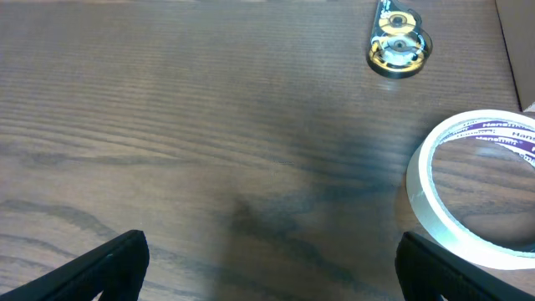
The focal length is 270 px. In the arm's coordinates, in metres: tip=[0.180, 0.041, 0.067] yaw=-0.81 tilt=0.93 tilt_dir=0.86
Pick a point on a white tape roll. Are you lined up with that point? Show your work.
White tape roll: pixel (504, 128)
Spot straight below the gripper: (284, 263)
Gap right in the image: about 0.140 m
Gap up in the image: about 0.076 m
Image right, in the arm's axes = (cos(yaw), sin(yaw)) = (cos(-0.81), sin(-0.81)) = (0.689, -0.724)
Image up, in the arm's axes = (-sin(yaw), cos(yaw)) = (0.724, 0.689)
Move = gap right * image right + gap up * image up = 0.140 * (0.689, -0.724) + 0.076 * (0.724, 0.689) = (0.151, -0.049) m
New position = tip + move = (0.180, 0.041) + (0.151, -0.049) = (0.331, -0.008) m
Length of the move = sqrt(0.151^2 + (-0.049)^2) = 0.159 m
Lined up (within 0.02 m)? 0.159 >= 0.02, so no
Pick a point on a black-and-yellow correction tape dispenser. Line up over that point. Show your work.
Black-and-yellow correction tape dispenser: pixel (399, 41)
Spot straight below the gripper: (284, 263)
Gap right in the image: about 0.096 m
Gap up in the image: about 0.162 m
Image right, in the arm's axes = (cos(yaw), sin(yaw)) = (cos(-0.81), sin(-0.81)) = (0.689, -0.724)
Image up, in the arm's axes = (-sin(yaw), cos(yaw)) = (0.724, 0.689)
Move = gap right * image right + gap up * image up = 0.096 * (0.689, -0.724) + 0.162 * (0.724, 0.689) = (0.183, 0.042) m
New position = tip + move = (0.180, 0.041) + (0.183, 0.042) = (0.363, 0.083) m
Length of the move = sqrt(0.183^2 + 0.042^2) = 0.188 m
Lined up to begin with (within 0.02 m)? 0.188 >= 0.02, so no
